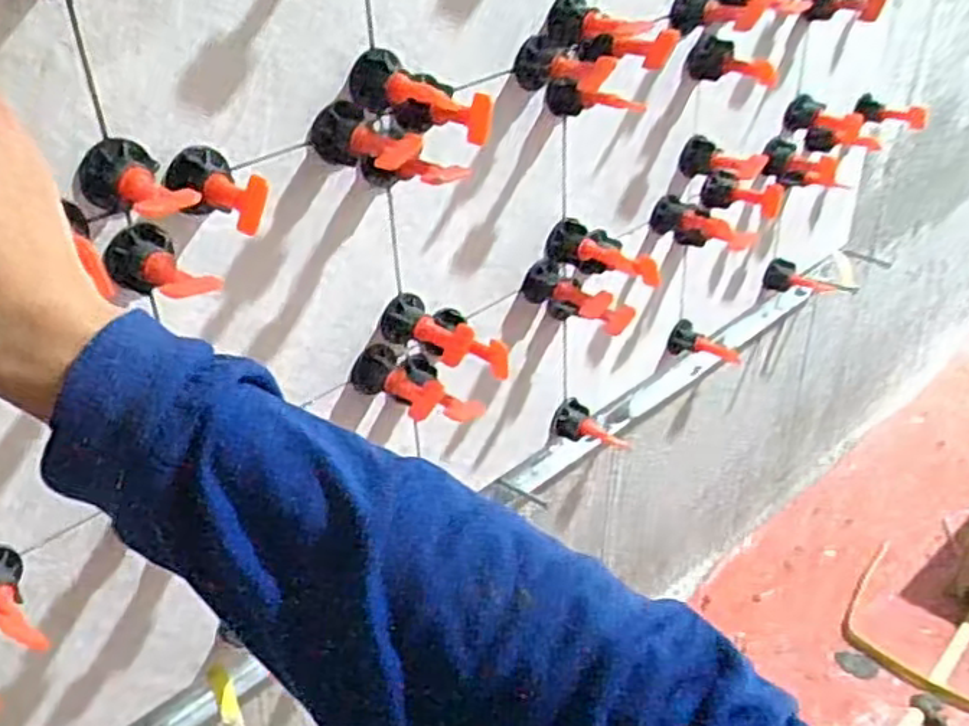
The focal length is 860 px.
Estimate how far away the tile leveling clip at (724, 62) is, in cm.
63.7
